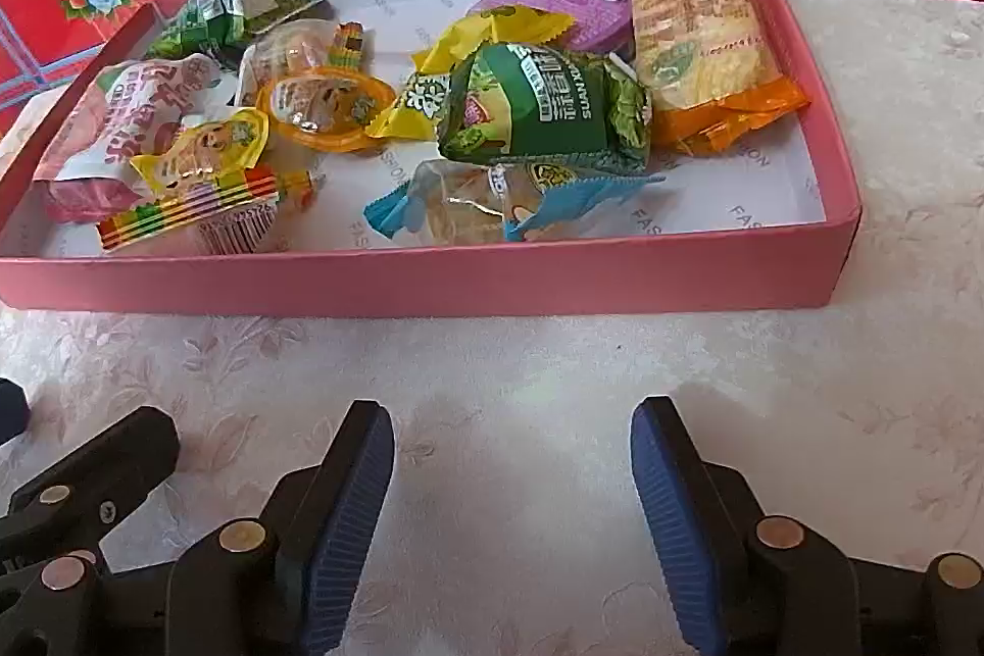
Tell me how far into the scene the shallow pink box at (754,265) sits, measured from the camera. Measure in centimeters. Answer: 12.6 centimeters.
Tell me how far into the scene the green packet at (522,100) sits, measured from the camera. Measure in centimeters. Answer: 14.2 centimeters.
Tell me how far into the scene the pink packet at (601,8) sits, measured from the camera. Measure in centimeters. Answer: 19.7 centimeters.
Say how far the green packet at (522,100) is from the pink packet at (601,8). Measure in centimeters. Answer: 7.7 centimeters.
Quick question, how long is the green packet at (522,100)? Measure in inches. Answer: 2.0 inches.
